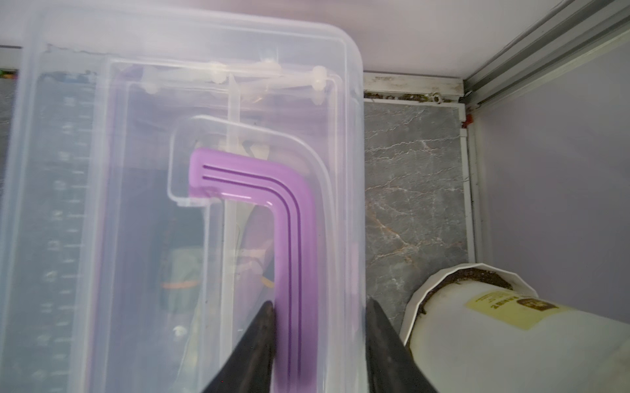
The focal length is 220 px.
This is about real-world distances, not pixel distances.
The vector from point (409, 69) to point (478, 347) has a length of 10.0 inches.
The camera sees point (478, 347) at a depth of 6.2 inches.
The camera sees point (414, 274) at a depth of 8.9 inches.
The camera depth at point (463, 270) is 9.0 inches.
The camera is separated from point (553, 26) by 7.8 inches.
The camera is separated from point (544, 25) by 8.0 inches.
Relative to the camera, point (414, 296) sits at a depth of 8.8 inches.
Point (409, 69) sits 9.9 inches from the camera.
